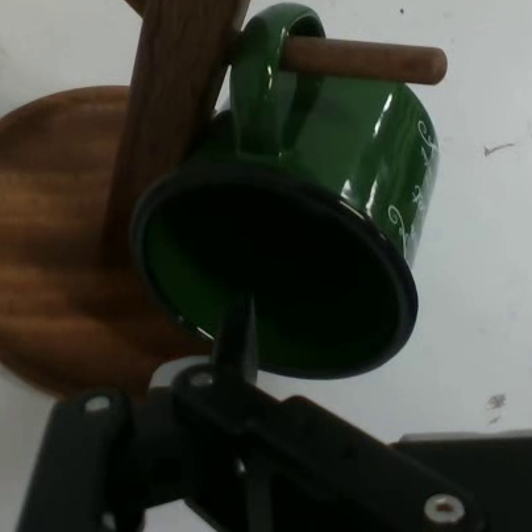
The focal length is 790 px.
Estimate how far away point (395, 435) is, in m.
0.335
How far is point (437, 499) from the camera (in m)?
0.094
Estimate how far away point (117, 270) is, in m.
0.324
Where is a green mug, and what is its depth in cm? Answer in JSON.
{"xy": [306, 232], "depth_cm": 31.3}
